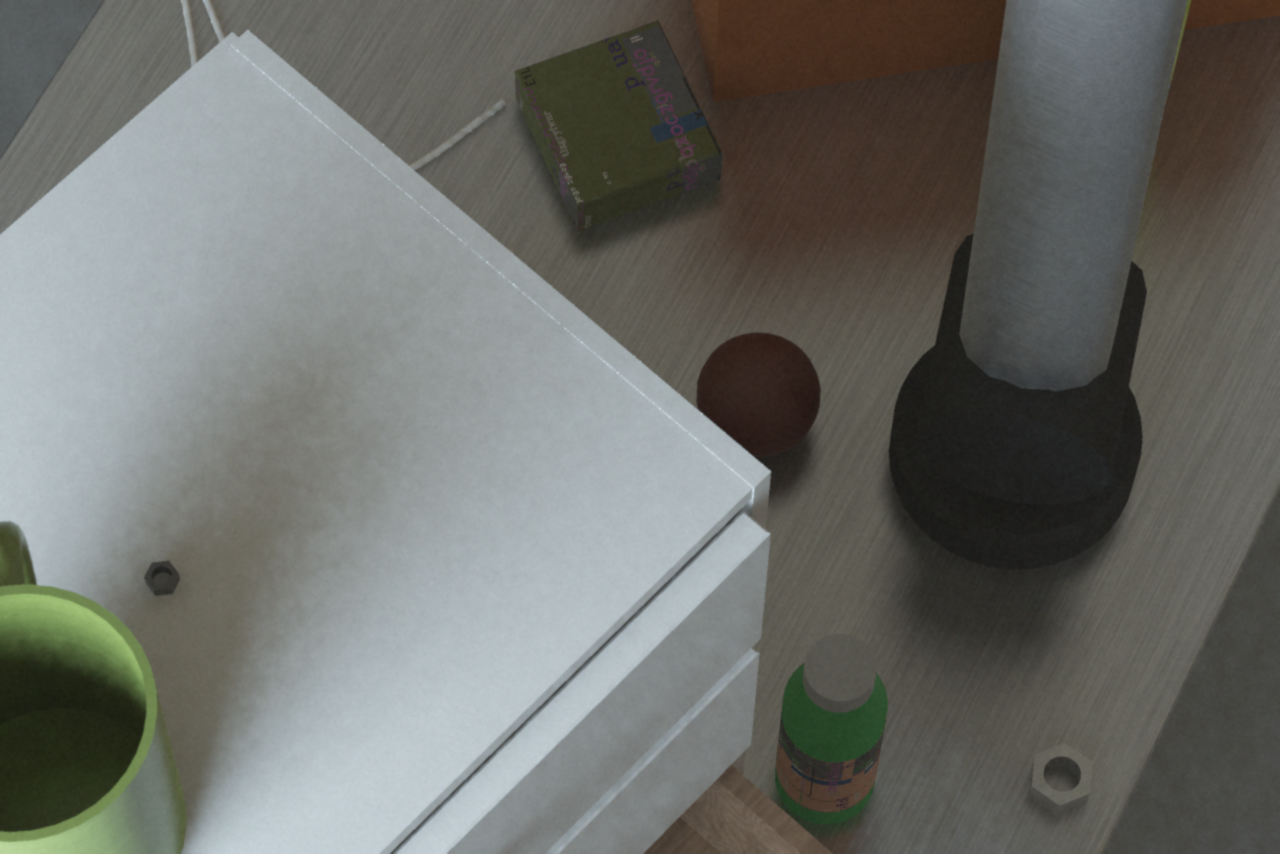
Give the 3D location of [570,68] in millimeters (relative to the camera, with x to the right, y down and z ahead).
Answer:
(-33, -169, 1954)

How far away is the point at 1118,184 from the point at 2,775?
0.541 meters

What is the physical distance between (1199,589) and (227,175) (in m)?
0.652

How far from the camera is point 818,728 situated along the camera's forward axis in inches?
68.24

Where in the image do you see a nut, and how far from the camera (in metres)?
[158, 569], 1.309 metres

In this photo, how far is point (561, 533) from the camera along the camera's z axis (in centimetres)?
131.9

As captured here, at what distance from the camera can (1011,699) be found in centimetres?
184.8

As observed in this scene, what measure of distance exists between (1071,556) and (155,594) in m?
0.664

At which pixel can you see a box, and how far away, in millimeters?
(618,125), 1941 millimeters

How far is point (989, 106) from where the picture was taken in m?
1.978

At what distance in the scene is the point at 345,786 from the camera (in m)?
1.281

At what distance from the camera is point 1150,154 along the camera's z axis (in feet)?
5.266

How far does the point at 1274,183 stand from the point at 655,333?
30.5 centimetres

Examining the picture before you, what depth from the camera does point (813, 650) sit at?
1.718 m

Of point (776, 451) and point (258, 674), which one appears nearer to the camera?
point (258, 674)

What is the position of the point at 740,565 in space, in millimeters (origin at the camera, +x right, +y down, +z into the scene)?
(32, 44, 1329)

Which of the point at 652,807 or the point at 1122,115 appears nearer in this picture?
the point at 652,807

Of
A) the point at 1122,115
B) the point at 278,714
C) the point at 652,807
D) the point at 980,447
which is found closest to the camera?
the point at 278,714

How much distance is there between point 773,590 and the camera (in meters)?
1.869
